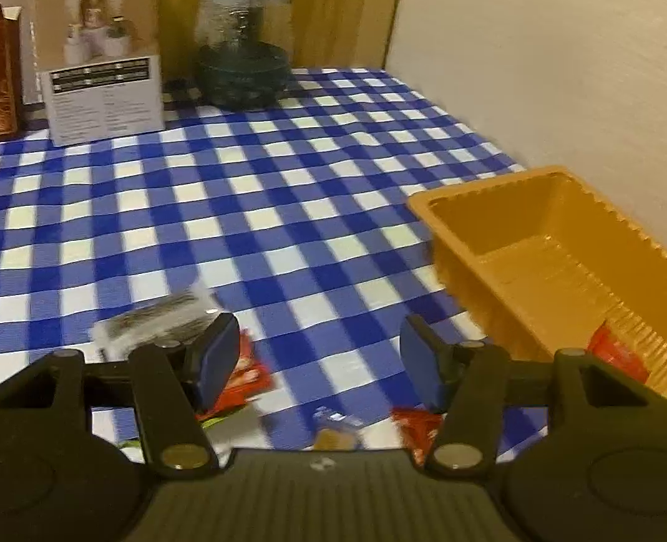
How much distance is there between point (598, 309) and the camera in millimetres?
369

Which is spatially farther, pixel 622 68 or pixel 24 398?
pixel 622 68

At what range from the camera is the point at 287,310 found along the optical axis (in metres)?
0.330

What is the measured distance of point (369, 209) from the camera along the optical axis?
43.4cm

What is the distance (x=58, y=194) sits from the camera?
380mm

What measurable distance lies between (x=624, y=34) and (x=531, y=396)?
0.462 metres

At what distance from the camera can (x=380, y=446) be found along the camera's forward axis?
261mm

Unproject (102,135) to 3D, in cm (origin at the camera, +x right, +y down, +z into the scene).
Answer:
(-25.6, -14.4, 45.4)

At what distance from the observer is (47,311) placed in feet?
0.946

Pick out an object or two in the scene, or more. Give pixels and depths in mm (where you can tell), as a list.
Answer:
- small packet [334, 430]: 256 mm
- white box [100, 53]: 391 mm
- glass jar [244, 43]
- orange plastic tray [484, 188]: 369 mm
- black-and-white packet [160, 321]: 277 mm
- red packet [250, 377]: 271 mm

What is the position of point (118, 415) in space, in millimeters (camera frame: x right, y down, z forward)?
(-126, 89, 247)

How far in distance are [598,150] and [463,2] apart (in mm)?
283

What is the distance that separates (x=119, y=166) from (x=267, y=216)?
0.552 feet

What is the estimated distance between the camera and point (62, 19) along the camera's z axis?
34.8 cm

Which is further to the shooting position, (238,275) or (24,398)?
(238,275)

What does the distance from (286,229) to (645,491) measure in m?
0.363

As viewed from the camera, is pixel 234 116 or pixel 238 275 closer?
pixel 238 275

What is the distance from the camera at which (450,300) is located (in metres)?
0.357
